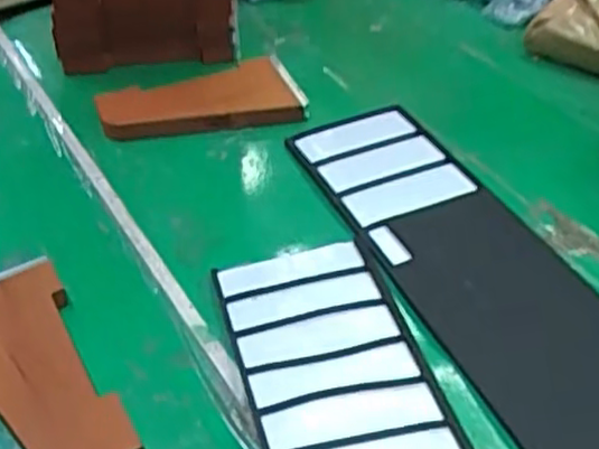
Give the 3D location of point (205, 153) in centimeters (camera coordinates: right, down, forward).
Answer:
(-7.1, -5.3, 57.4)

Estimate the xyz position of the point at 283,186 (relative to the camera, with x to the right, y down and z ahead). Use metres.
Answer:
(-0.012, -0.028, 0.558)

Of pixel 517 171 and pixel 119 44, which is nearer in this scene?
pixel 517 171

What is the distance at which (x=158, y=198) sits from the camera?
0.544 metres

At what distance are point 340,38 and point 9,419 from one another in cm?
46.0

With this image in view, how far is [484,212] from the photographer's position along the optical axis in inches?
20.08

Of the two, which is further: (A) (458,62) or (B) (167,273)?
(A) (458,62)

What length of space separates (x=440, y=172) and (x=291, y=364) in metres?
0.194

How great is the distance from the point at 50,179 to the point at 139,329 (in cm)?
15.8

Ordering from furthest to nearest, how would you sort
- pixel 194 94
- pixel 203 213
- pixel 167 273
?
pixel 194 94
pixel 203 213
pixel 167 273

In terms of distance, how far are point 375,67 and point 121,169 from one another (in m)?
0.253

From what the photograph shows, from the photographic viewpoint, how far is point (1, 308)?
1.456ft

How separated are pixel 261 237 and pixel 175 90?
0.517ft

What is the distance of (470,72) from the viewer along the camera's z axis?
0.674 m

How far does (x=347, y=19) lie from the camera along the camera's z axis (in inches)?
28.68

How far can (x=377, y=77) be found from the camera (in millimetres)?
681

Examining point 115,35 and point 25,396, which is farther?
point 115,35

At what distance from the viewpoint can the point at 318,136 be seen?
58.2 centimetres

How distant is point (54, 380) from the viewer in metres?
0.405

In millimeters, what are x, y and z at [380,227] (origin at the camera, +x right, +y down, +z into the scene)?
(51, 2, 500)

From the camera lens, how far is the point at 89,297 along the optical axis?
18.45 inches

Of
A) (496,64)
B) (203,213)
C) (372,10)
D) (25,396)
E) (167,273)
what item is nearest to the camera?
(25,396)

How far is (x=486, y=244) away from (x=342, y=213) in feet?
0.318
